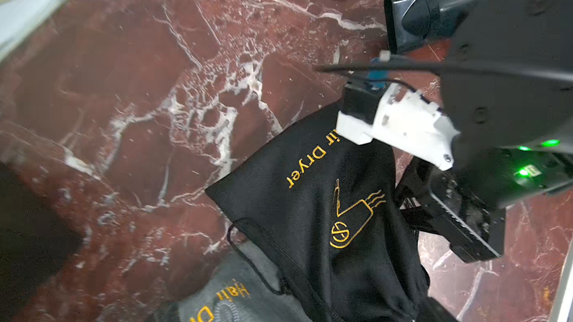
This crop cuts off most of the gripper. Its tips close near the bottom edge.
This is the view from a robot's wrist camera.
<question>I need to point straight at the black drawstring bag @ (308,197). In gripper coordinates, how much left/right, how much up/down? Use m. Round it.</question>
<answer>right by 0.01 meters and down by 0.05 meters</answer>
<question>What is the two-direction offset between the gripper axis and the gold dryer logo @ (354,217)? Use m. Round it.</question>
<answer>right by 0.05 meters and down by 0.07 meters</answer>
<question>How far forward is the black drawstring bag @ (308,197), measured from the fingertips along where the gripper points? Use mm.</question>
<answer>136 millimeters</answer>
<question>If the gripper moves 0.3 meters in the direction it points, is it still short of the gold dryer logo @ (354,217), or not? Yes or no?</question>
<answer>no</answer>
